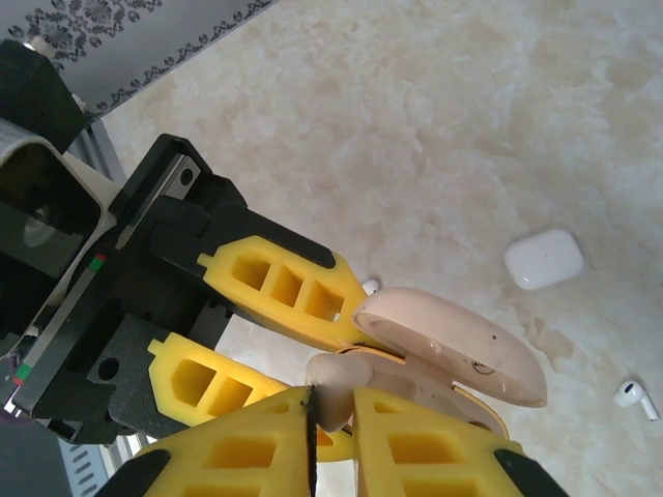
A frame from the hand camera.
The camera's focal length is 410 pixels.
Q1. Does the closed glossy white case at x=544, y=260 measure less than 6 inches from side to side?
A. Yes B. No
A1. A.

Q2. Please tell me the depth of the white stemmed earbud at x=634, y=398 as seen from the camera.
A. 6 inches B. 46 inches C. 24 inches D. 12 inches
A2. D.

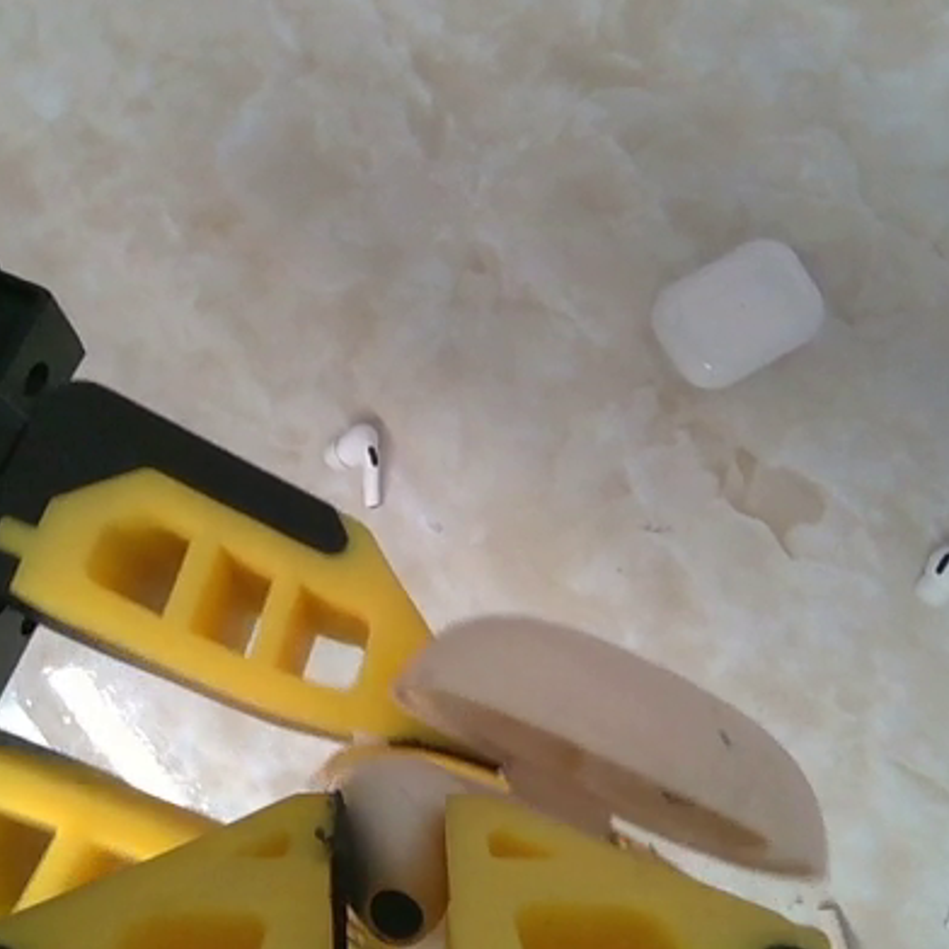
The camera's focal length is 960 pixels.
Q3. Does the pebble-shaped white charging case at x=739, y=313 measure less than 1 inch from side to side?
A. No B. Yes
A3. A.

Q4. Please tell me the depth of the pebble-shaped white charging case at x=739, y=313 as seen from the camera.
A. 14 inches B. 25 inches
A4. A.

